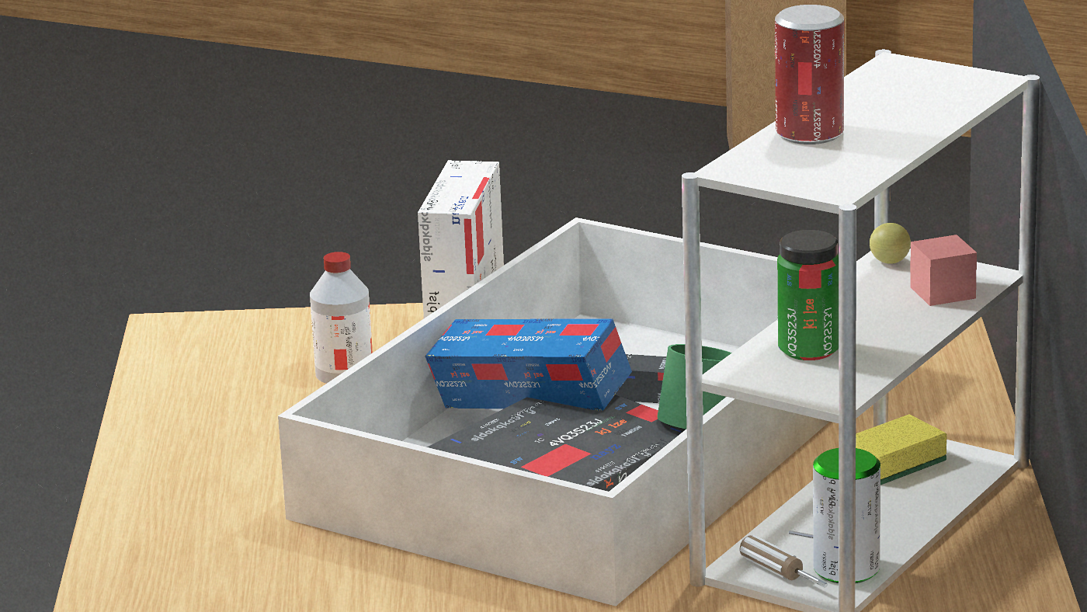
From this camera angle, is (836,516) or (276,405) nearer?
(836,516)

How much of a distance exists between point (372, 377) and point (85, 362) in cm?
243.9

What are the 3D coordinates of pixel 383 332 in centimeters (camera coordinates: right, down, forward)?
(-18.8, 3.1, 381.1)

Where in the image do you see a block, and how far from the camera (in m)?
(943,269), 3.265 m

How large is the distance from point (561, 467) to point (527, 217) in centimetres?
305.5

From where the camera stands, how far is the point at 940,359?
3684 mm

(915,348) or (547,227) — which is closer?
(915,348)

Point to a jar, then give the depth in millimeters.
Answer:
(808,294), 3133 millimeters

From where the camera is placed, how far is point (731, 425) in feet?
10.952

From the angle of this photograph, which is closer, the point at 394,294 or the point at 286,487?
the point at 286,487

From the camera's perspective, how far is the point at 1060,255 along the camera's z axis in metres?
3.186

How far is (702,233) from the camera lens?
6258 mm

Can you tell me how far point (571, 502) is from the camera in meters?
3.168

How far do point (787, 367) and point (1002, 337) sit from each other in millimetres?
538

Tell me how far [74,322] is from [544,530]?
2.915 meters

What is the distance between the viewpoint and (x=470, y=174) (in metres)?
3.708

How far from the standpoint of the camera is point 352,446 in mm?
3295

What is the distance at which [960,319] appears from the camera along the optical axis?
3244 mm

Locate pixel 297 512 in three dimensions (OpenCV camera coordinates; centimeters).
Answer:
(-25.6, 21.5, 337.0)
